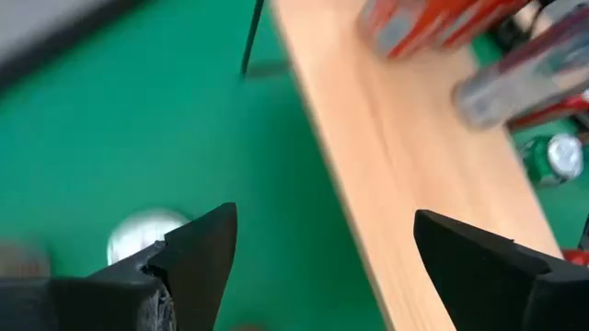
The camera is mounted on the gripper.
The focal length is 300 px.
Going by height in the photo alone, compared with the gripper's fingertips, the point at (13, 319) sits lower.
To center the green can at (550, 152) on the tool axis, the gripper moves 290 mm to the right and 46 mm down.
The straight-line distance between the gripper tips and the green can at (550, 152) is 379 mm.
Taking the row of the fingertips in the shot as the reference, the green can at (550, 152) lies above it.
